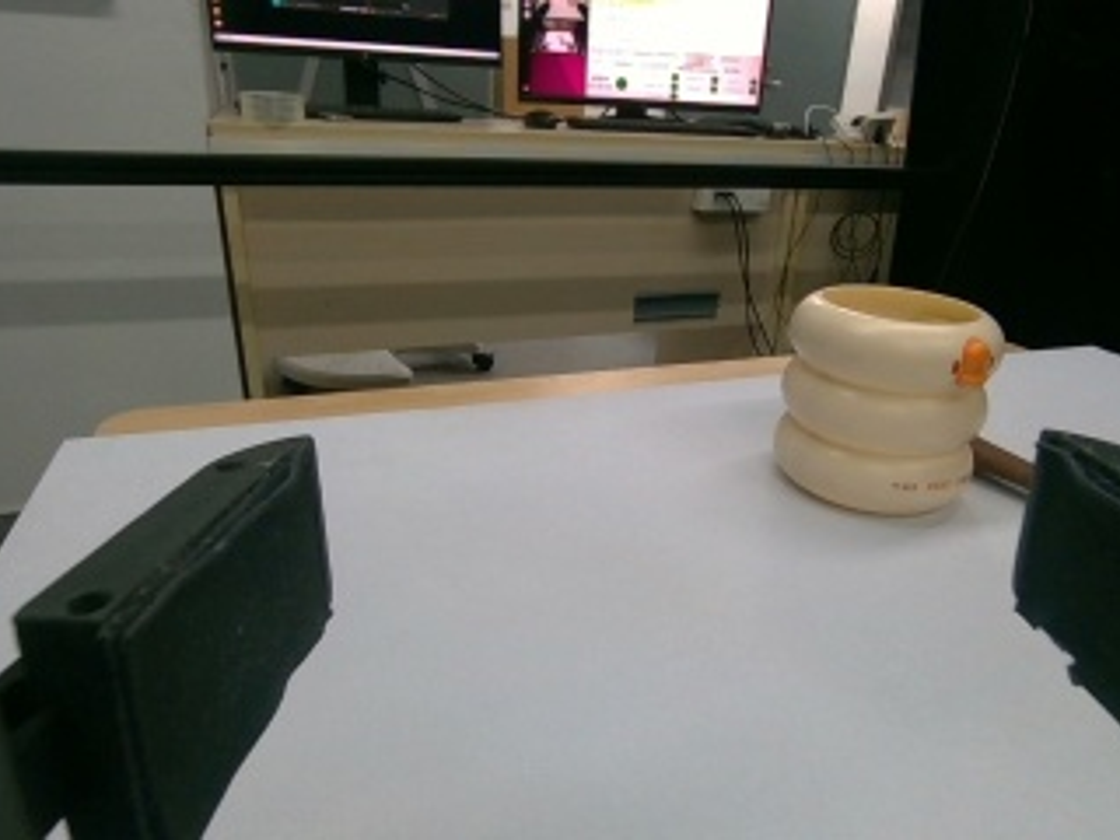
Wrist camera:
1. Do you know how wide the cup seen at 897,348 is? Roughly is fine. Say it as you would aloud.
ten centimetres
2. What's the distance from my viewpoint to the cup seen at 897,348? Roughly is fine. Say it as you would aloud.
thirty-five centimetres
